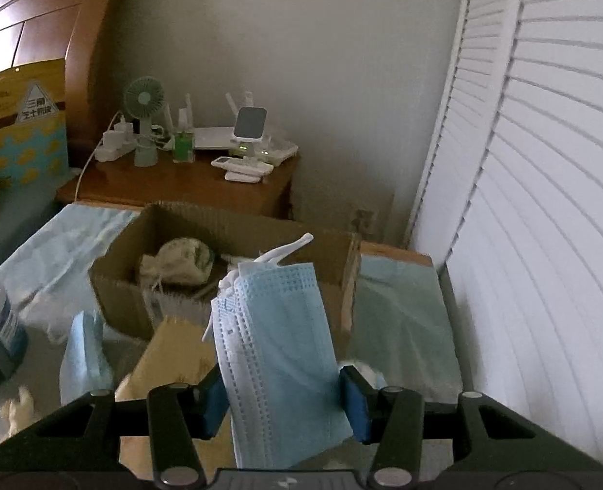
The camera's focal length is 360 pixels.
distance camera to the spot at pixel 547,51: 25.0cm
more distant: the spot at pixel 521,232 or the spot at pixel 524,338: the spot at pixel 521,232
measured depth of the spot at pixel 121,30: 81.3cm
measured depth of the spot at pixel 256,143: 79.7cm
